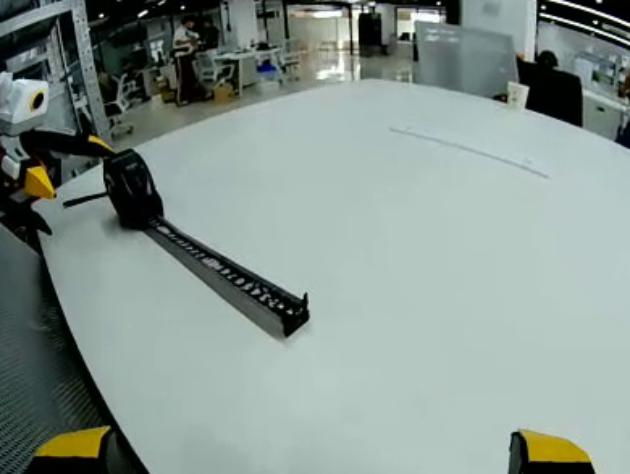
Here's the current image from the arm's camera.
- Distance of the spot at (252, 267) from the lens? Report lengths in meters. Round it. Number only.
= 0.28
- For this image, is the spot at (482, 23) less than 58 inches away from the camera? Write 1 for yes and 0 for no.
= 0
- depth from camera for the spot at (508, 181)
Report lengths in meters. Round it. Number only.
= 0.40
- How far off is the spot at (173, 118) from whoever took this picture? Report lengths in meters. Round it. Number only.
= 3.67
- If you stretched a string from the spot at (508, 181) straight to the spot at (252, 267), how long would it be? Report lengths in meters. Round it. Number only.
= 0.34
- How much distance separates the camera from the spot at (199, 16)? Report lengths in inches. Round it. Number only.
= 197
